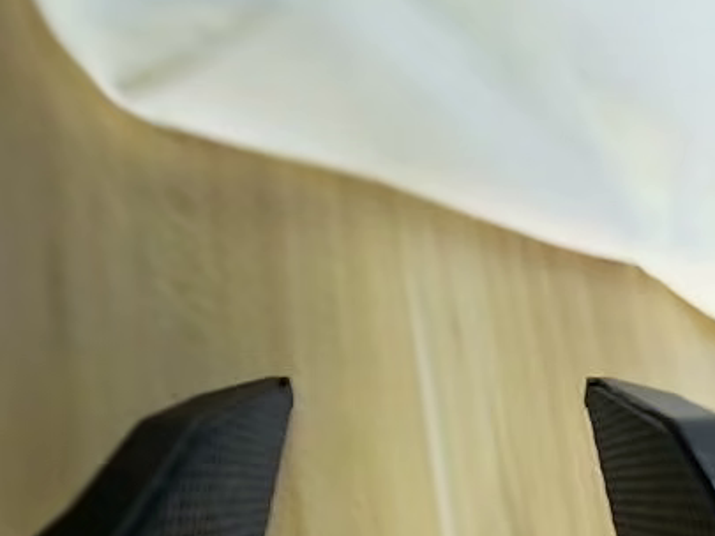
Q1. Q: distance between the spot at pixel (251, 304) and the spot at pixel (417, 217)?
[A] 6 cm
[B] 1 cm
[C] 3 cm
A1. [A]

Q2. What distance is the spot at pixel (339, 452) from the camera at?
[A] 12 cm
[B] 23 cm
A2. [A]

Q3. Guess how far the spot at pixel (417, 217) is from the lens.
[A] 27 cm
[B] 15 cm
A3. [B]

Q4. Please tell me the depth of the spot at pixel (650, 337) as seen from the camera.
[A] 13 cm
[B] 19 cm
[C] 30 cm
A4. [B]

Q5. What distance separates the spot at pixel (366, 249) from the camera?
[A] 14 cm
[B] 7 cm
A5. [A]

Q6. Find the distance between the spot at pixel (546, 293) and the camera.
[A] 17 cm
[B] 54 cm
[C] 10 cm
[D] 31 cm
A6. [A]

